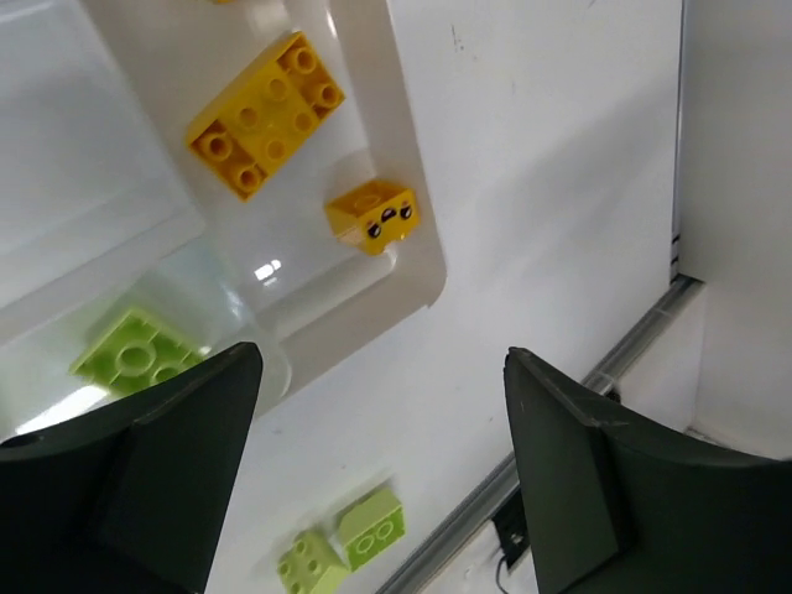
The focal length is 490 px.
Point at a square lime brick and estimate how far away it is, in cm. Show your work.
Position in the image: (373, 525)
Endpoints: (344, 546), (401, 505)
Apparent size = √((401 - 344)² + (546 - 505)²) = 70 px
Real size ≈ 4.6 cm
Depth = focal length · real size / apparent size = 490 · 4.6 / 70 = 32.2 cm
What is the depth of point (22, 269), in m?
0.169
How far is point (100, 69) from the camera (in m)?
0.164
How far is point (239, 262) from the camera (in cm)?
21.9
